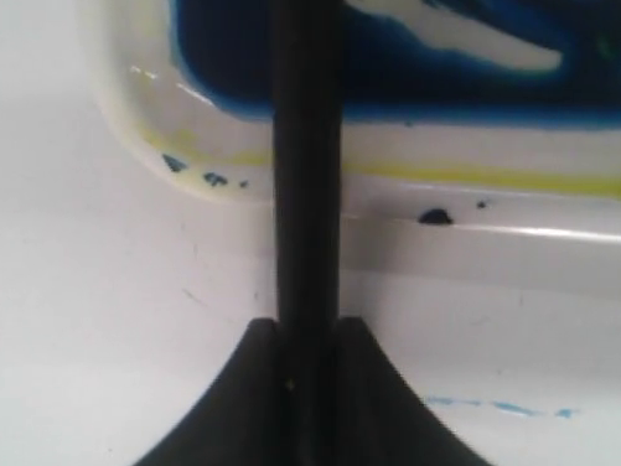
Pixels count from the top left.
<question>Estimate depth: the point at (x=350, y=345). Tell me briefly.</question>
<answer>The estimated depth of the point at (x=350, y=345) from the camera is 0.104 meters.</answer>
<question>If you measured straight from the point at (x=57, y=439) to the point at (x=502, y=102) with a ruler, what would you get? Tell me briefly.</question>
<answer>The distance separating the point at (x=57, y=439) and the point at (x=502, y=102) is roughly 0.140 meters.</answer>
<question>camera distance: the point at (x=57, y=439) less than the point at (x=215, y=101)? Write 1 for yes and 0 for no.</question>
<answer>0</answer>
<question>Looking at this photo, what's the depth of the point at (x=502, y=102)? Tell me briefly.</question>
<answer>The distance between the lens and the point at (x=502, y=102) is 0.105 meters.</answer>
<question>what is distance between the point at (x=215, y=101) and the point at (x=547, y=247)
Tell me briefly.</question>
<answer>The Euclidean distance from the point at (x=215, y=101) to the point at (x=547, y=247) measures 0.069 meters.</answer>
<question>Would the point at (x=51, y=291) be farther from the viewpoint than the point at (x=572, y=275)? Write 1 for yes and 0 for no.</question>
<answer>1</answer>
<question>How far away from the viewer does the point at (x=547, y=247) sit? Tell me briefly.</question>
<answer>In camera coordinates, the point at (x=547, y=247) has a depth of 0.115 meters.</answer>
